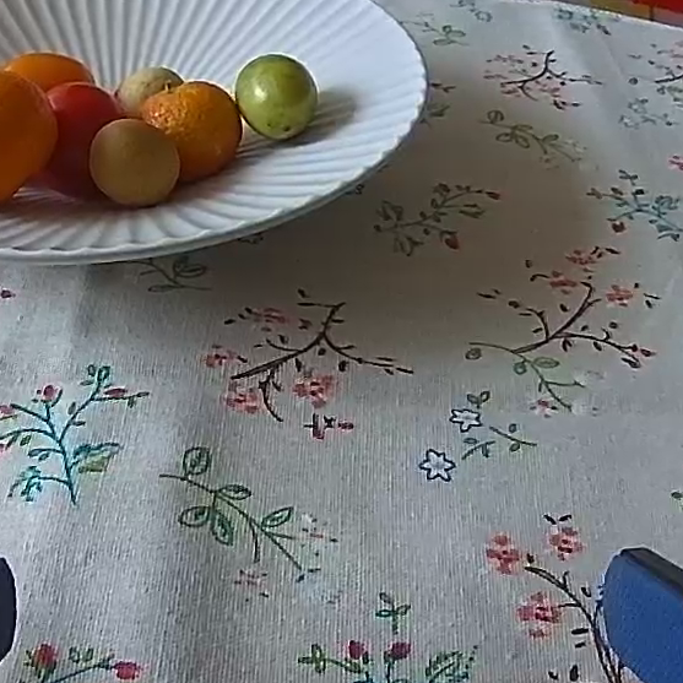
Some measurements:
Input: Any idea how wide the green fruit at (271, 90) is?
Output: About 2.5 cm.
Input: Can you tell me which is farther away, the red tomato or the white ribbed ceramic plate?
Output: The white ribbed ceramic plate.
